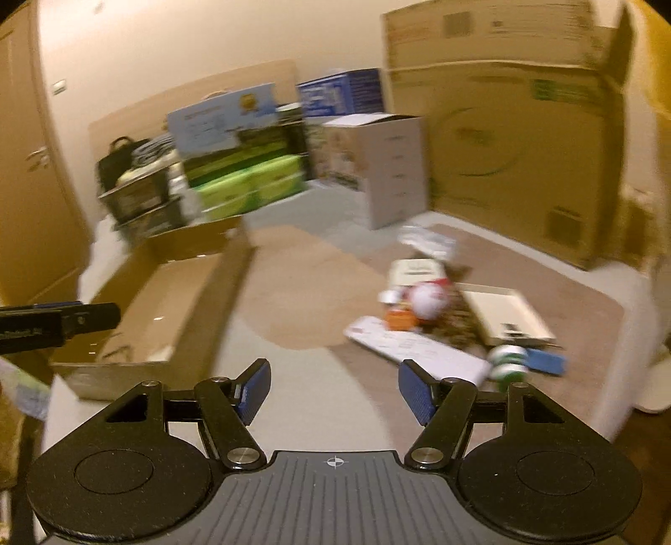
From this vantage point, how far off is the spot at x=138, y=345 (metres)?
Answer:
Looks like 0.366 metres.
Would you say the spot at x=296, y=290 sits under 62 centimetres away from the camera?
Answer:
yes
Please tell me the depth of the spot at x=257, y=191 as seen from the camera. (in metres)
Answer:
It's roughly 0.694 metres from the lens.
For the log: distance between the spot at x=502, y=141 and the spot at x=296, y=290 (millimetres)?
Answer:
361 millimetres or so.
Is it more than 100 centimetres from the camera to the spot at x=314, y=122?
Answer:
no
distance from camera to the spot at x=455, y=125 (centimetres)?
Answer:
Roughly 41.7 centimetres.
